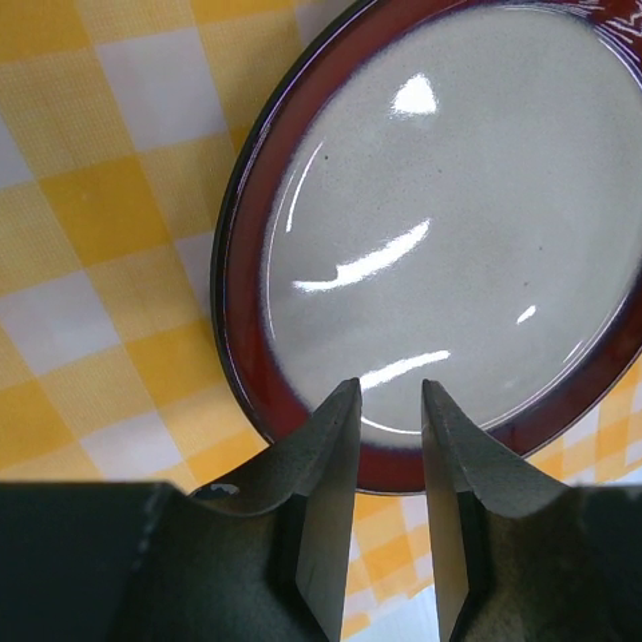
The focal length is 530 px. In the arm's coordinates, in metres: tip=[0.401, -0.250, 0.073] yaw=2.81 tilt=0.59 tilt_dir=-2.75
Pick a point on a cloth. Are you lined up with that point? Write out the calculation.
Cloth: pixel (111, 110)
Where the gripper would land: (334, 325)
Gap right in the picture ~ -0.054 m
Gap up in the picture ~ 0.073 m
Picture right, in the arm's axes = (cos(yaw), sin(yaw)) = (cos(2.81), sin(2.81)) = (-0.946, 0.326)
Picture up, in the arm's axes = (-sin(yaw), cos(yaw)) = (-0.326, -0.946)
Move = gap right * picture right + gap up * picture up = -0.054 * (-0.946, 0.326) + 0.073 * (-0.326, -0.946) = (0.027, -0.087) m
Goal = tip + move = (0.401, -0.250) + (0.027, -0.087) = (0.428, -0.337) m
Length of the move = sqrt(0.027**2 + (-0.087)**2) = 0.091 m
Lined up (within 0.02 m)? 0.091 >= 0.02, so no
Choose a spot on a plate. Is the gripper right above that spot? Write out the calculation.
Plate: pixel (464, 206)
Where the gripper would land: (334, 325)
Gap right in the picture ~ 0.049 m
Gap up in the picture ~ 0.036 m
Picture right, in the arm's axes = (cos(yaw), sin(yaw)) = (cos(2.81), sin(2.81)) = (-0.946, 0.326)
Picture up, in the arm's axes = (-sin(yaw), cos(yaw)) = (-0.326, -0.946)
Move = gap right * picture right + gap up * picture up = 0.049 * (-0.946, 0.326) + 0.036 * (-0.326, -0.946) = (-0.058, -0.018) m
Goal = tip + move = (0.401, -0.250) + (-0.058, -0.018) = (0.343, -0.268) m
Length of the move = sqrt((-0.058)**2 + (-0.018)**2) = 0.061 m
Lined up (within 0.02 m)? 0.061 >= 0.02, so no
